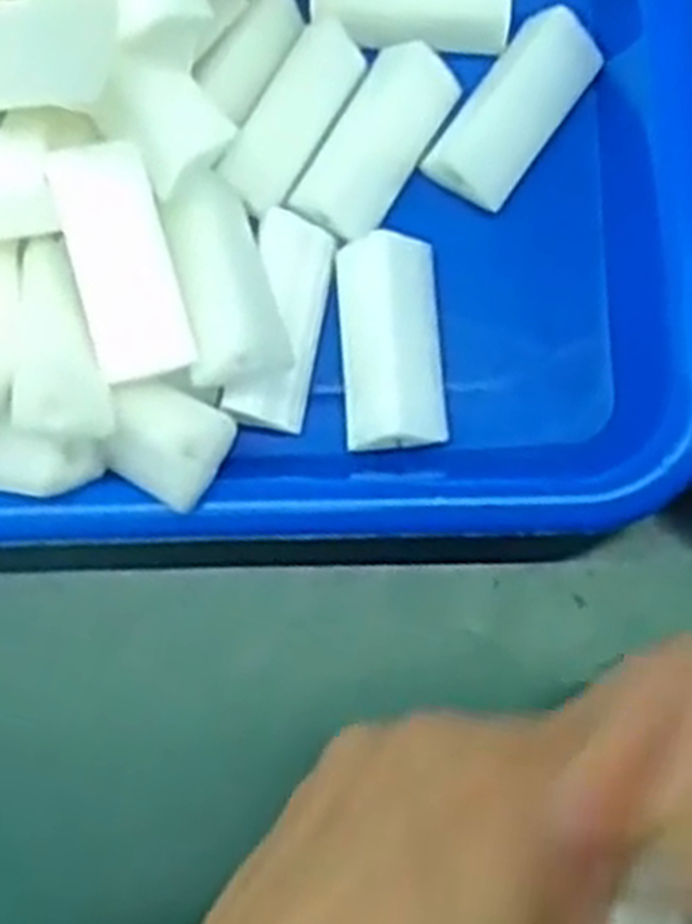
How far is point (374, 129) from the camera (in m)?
0.277
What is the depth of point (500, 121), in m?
0.276
